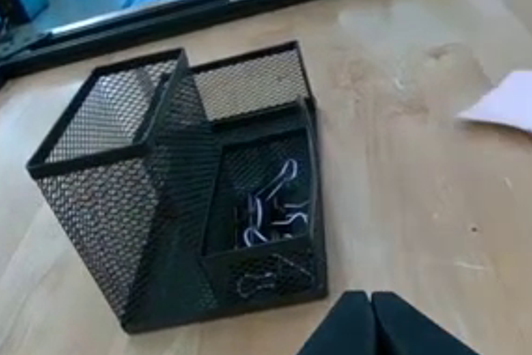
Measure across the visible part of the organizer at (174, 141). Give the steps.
True size ≈ 13.9 cm
Edge pixels: (155, 54), (206, 318)
Size in pixels = √((206 − 155)² + (318 − 54)²) = 269 px
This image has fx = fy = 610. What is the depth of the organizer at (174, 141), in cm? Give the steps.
Depth = focal length × true size / size in pixels = 610 × 13.9 / 269 = 31.5 cm
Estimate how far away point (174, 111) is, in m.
0.291
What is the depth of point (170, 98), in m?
0.289
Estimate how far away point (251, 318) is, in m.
0.284
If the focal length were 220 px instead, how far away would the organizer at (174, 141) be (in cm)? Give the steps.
Depth = focal length × true size / size in pixels = 220 × 13.9 / 269 = 11.4 cm
